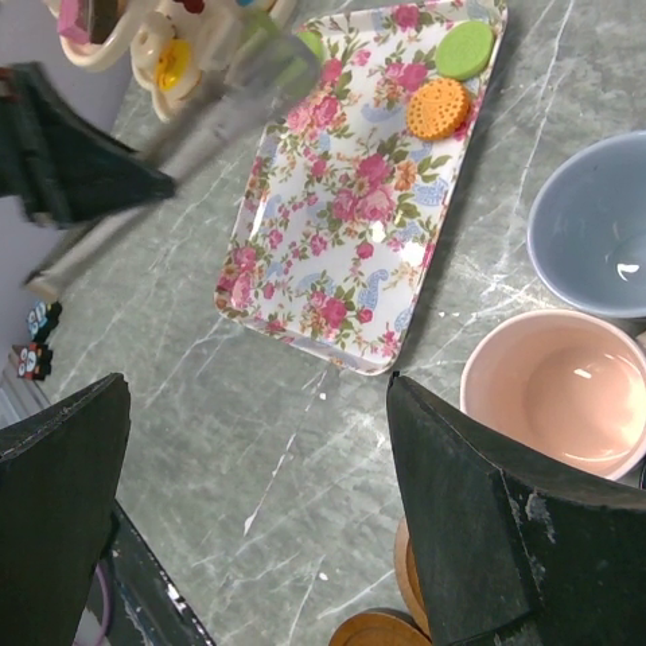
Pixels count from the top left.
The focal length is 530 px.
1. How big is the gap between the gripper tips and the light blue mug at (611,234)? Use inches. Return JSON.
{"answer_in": 9.4}
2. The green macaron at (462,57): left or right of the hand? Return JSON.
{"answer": "right"}
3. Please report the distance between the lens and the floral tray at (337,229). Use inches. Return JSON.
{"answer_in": 18.0}
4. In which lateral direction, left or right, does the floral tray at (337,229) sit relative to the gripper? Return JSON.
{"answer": "right"}
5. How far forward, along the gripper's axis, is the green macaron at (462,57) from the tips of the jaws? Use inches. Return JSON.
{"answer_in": 12.8}
